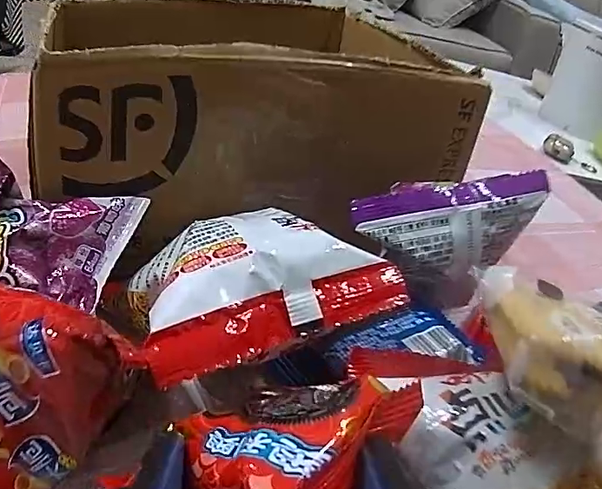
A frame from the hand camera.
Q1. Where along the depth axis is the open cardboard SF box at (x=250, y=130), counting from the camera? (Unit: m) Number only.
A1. 0.237

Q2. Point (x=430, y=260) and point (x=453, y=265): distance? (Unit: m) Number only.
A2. 0.016

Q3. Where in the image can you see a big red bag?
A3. (x=8, y=391)

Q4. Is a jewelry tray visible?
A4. No.

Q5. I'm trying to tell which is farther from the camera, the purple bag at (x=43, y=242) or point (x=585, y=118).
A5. point (x=585, y=118)

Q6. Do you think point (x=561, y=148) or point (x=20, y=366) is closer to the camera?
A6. point (x=20, y=366)

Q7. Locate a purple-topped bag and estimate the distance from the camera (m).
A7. (x=451, y=225), 0.232 m

